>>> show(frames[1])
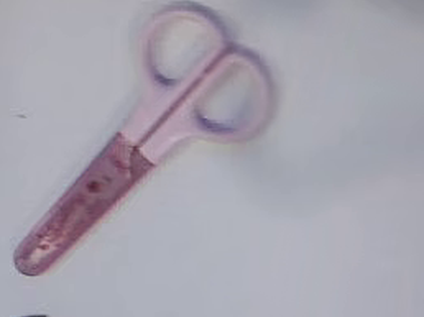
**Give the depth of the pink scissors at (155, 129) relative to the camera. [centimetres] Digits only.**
29.6

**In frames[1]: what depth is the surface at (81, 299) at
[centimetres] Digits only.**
31.8

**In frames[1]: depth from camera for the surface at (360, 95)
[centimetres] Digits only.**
28.4

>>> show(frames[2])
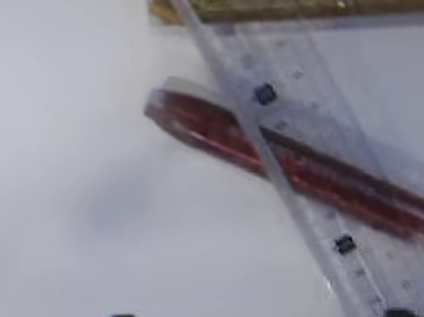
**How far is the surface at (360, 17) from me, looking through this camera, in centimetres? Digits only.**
23.7

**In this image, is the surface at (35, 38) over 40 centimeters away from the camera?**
no

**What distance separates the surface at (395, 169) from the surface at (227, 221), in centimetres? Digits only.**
5.4

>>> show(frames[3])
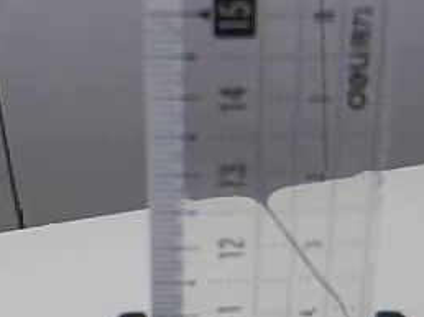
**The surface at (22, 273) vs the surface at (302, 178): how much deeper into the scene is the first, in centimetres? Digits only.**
48.9

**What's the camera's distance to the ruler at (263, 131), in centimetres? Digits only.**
11.6

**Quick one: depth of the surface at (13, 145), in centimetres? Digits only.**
104.6

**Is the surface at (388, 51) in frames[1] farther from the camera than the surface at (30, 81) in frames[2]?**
yes

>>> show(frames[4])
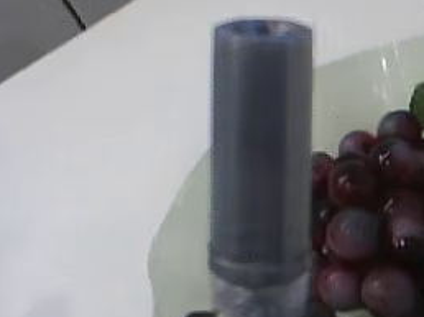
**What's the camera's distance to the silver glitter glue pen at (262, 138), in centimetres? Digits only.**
9.6

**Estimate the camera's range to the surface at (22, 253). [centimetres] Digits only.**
49.9

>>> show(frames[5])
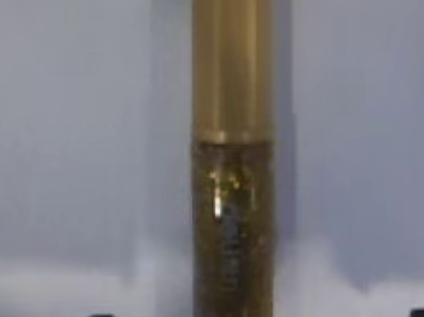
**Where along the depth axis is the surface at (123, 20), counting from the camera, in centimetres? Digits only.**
14.1

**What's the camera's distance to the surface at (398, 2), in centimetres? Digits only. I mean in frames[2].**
22.6

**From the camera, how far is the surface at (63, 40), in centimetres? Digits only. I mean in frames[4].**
107.9

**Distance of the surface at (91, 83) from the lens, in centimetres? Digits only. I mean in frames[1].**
30.3

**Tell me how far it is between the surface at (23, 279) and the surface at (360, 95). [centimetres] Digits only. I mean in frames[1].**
14.9

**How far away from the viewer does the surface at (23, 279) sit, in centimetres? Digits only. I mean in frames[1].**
32.1

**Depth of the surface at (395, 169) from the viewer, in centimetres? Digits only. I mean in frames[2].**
24.6

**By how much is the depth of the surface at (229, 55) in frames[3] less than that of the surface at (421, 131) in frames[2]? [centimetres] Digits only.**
13.1

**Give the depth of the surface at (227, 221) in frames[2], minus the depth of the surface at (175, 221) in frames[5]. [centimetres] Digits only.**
10.1

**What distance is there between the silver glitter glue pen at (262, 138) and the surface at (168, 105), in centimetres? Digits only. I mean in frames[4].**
44.7

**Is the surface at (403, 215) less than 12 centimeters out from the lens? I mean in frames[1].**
no

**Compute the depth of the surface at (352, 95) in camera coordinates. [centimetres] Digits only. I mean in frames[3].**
11.7

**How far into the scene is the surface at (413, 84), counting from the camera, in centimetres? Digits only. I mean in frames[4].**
38.6

